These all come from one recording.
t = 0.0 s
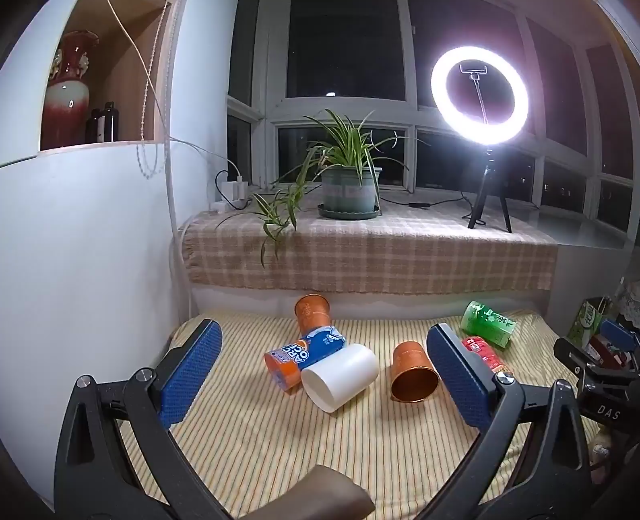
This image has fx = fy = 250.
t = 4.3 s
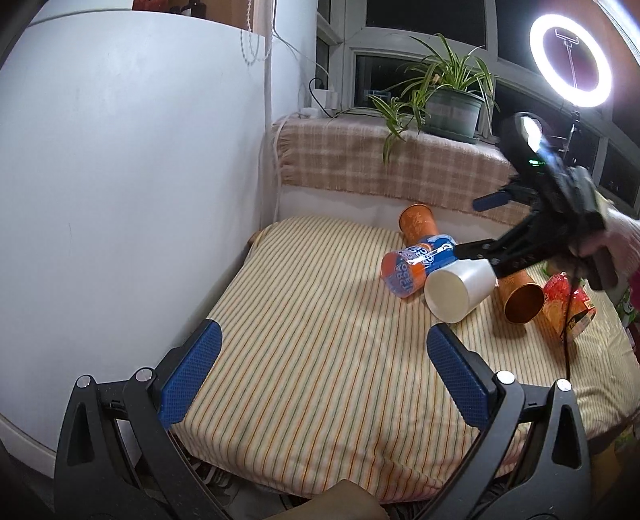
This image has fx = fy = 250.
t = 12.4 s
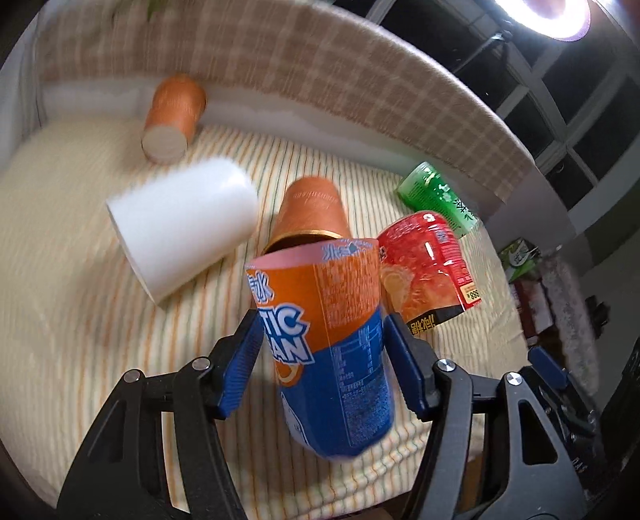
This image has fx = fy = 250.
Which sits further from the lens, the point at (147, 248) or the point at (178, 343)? The point at (178, 343), it's more distant.
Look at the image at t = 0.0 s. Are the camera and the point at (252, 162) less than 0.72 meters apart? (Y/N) N
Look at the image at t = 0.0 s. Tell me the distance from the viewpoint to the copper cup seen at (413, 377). The depth is 0.339 meters.
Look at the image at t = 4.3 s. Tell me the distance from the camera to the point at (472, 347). Looks like 0.260 meters.
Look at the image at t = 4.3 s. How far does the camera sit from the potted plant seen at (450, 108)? The camera is 0.407 meters from the potted plant seen at (450, 108).
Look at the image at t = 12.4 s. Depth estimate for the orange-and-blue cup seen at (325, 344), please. It's roughly 0.088 meters from the lens.
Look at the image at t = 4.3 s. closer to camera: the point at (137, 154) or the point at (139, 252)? The point at (137, 154), I think.
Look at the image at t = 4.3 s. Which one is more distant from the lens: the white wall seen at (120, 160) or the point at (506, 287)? It would be the point at (506, 287).
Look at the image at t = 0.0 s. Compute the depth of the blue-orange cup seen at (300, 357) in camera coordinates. Somewhere near 0.345 meters.
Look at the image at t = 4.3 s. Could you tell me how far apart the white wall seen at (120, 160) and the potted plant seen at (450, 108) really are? That's roughly 0.585 meters.
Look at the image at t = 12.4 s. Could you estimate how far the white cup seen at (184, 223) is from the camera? Estimated at 0.126 meters.
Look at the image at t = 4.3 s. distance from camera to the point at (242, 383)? Around 0.227 meters.
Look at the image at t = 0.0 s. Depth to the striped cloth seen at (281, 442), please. The striped cloth seen at (281, 442) sits about 0.259 meters away.
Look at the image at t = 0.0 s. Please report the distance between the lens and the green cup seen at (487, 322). The green cup seen at (487, 322) sits about 0.400 meters away.
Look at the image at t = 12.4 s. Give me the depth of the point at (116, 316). That's 0.131 meters.
